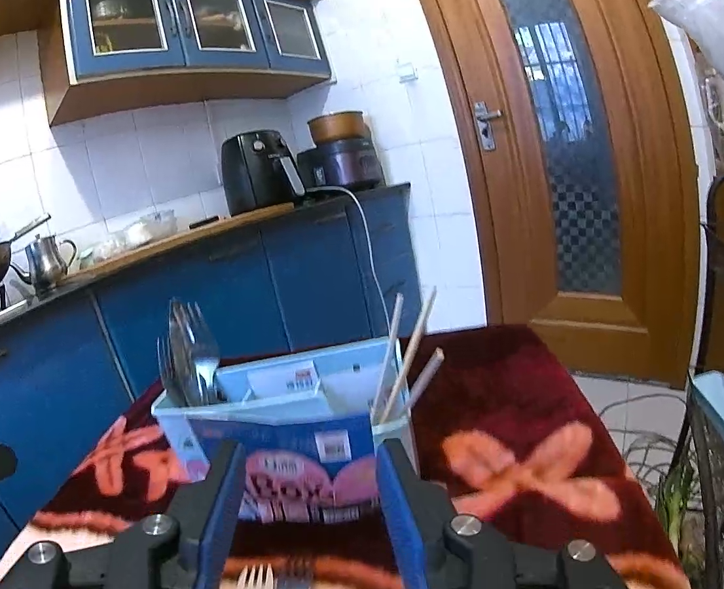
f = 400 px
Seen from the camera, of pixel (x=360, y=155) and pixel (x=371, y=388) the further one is pixel (x=360, y=155).
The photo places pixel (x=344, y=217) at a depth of 1297 mm.
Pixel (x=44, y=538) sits 244 mm from the camera.
